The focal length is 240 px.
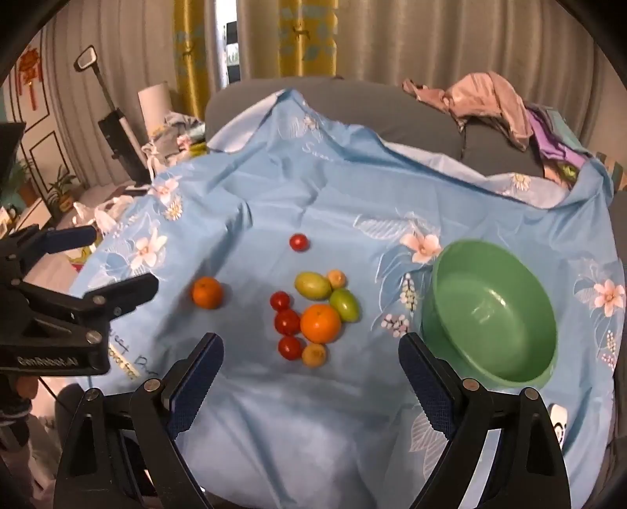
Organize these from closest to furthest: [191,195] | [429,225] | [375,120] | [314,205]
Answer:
[429,225], [314,205], [191,195], [375,120]

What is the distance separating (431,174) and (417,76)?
0.607 meters

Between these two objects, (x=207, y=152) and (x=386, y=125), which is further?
(x=207, y=152)

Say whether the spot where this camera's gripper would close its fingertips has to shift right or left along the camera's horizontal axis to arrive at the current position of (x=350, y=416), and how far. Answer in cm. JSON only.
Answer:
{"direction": "right", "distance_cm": 2.8}

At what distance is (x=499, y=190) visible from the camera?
0.387 meters

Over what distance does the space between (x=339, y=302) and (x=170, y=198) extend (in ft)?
1.287

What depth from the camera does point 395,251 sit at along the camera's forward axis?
28.8cm

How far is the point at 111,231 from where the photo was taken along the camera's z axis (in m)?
0.361

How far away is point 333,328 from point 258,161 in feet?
1.368

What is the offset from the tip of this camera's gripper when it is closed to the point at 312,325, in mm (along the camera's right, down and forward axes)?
(-1, 13, 73)

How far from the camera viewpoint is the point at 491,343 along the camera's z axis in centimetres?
19.5

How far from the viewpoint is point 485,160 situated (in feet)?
1.377

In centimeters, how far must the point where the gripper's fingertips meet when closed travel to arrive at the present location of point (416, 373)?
6.0

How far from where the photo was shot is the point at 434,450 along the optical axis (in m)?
0.121

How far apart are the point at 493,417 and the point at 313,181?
370 millimetres

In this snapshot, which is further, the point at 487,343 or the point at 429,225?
the point at 429,225

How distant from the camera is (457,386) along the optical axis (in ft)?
0.215

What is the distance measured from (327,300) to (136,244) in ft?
1.082

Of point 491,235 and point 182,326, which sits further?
point 491,235

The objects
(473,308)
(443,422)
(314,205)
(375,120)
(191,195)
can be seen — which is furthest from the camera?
(375,120)

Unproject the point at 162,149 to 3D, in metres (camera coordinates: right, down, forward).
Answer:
(-0.453, -0.360, 0.563)

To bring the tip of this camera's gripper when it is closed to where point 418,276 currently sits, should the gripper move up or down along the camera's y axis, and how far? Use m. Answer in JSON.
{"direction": "up", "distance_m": 0.027}

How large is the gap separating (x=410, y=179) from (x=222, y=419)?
0.464 metres

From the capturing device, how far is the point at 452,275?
239 millimetres

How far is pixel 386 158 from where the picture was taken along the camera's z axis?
0.451 meters

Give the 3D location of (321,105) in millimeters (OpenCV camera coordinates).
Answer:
(20, -387, 477)

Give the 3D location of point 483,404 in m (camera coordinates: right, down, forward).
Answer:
(0.055, 0.044, 0.054)
